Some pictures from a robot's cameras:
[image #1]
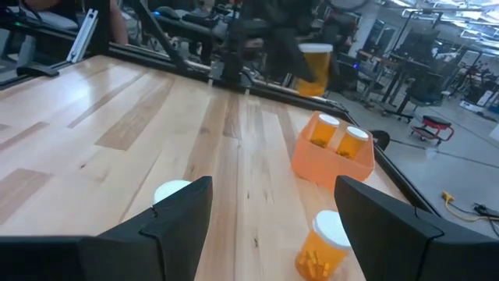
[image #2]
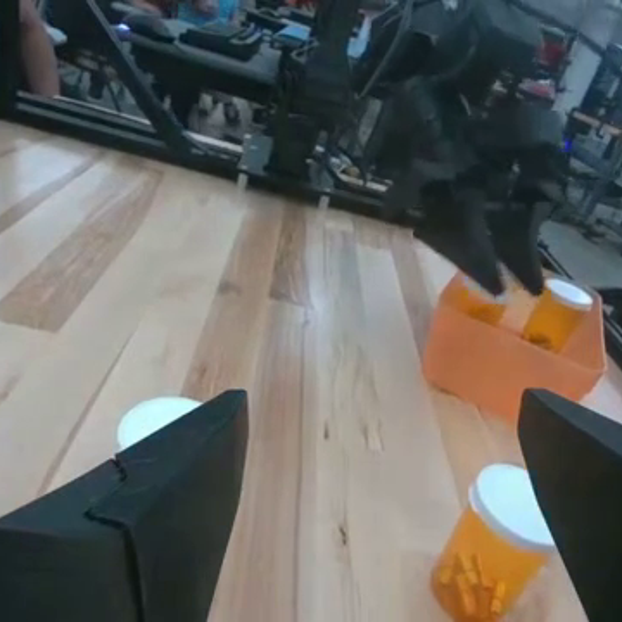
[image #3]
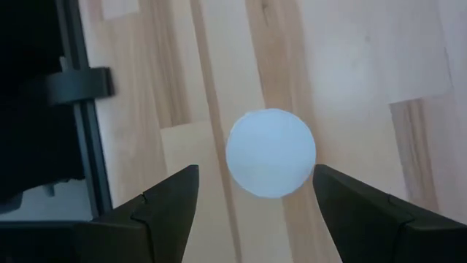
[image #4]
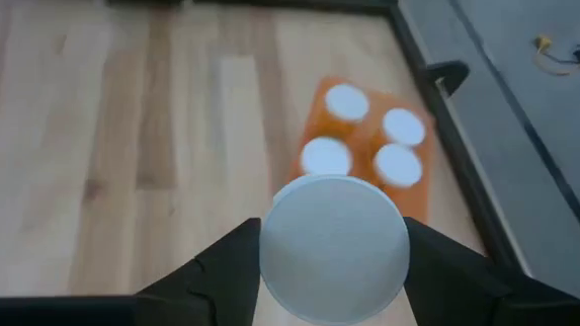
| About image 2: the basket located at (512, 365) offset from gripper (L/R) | right 0.12 m |
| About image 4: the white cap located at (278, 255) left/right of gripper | left |
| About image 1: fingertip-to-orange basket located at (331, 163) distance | 0.32 m |
